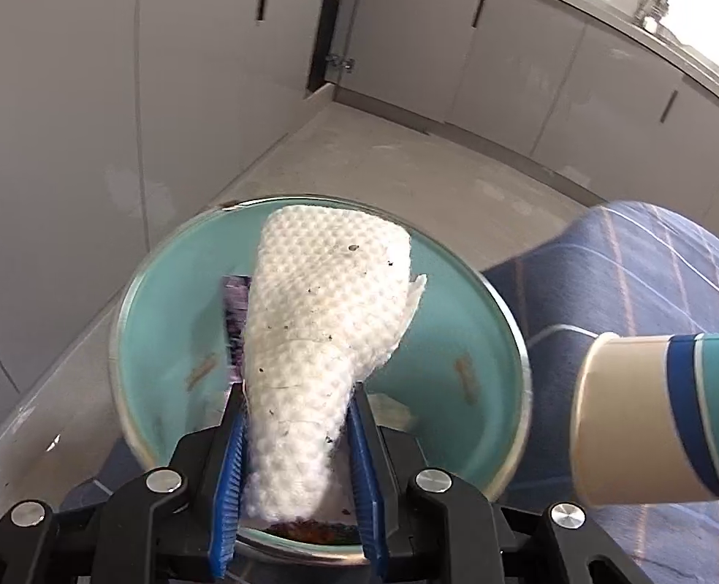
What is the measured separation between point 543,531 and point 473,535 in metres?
0.014

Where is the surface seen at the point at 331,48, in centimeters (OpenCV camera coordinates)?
(-8.7, -98.3, 163.8)

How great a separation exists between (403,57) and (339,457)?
1774mm

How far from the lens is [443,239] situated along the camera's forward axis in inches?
52.67

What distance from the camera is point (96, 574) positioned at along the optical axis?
0.157ft

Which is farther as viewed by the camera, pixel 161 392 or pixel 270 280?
pixel 161 392

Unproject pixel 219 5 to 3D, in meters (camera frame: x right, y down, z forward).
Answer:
(-0.243, -0.538, 0.690)

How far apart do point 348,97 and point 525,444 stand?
70.46 inches

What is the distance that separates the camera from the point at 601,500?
5.12 inches

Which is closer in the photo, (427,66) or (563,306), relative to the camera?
(563,306)

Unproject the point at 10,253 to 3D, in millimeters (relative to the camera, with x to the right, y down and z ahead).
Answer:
(-466, -52, 474)

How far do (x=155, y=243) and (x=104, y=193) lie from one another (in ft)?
0.834

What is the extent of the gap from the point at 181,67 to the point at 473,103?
1.269m

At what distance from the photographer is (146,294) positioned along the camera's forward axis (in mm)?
219

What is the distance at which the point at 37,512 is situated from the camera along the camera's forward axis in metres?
0.056

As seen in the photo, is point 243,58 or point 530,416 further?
point 243,58

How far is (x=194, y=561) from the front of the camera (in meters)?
0.061

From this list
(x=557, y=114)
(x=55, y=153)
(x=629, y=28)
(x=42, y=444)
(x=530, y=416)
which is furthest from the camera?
(x=557, y=114)

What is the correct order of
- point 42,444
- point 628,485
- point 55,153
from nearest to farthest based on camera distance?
point 628,485, point 55,153, point 42,444

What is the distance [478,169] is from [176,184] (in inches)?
48.34

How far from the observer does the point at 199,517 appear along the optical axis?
69 mm

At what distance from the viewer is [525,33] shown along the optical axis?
1380 mm

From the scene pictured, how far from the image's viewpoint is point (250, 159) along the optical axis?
47.40 inches
